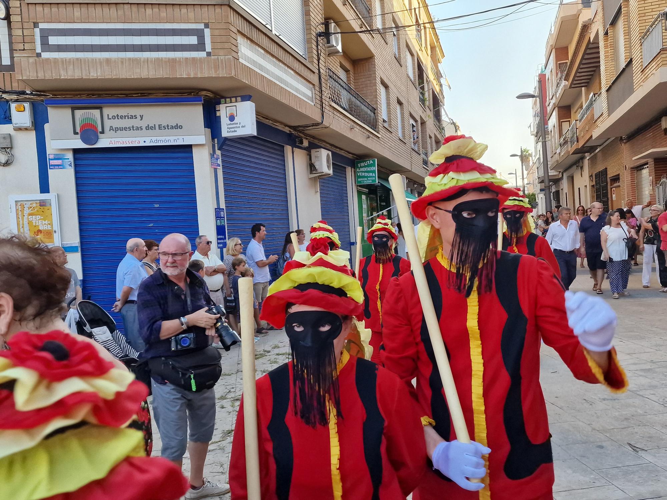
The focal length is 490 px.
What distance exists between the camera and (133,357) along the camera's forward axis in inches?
163

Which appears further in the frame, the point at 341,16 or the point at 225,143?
the point at 341,16

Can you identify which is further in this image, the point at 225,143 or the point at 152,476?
the point at 225,143

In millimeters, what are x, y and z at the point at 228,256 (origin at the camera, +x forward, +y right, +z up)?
(8188, -1742, -113)

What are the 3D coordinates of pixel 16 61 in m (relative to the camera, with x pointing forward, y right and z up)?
(7.26, -4.65, 2.77)

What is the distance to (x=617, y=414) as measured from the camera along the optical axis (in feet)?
14.3

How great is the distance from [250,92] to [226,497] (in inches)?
271

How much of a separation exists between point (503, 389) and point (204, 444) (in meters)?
2.43

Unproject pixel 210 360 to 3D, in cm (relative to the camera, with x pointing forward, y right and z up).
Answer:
(333, -83, -74)

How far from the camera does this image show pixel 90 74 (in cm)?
744

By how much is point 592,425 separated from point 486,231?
3.14 meters

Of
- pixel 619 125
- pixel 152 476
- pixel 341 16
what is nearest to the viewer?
pixel 152 476

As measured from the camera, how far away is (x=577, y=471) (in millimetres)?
3424

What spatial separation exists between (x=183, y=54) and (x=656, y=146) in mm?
13659

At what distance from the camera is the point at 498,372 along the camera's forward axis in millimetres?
1792

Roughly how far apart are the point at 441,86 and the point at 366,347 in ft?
127

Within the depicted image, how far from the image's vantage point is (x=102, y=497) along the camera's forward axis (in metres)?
0.87

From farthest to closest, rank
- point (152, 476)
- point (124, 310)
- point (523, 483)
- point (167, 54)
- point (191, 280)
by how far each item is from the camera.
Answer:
point (167, 54)
point (124, 310)
point (191, 280)
point (523, 483)
point (152, 476)

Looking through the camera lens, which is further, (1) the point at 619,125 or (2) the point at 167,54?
(1) the point at 619,125

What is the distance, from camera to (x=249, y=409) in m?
1.66

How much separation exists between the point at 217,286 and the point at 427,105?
23.2 meters

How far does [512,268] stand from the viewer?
190cm

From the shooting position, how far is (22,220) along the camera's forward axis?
7863 millimetres
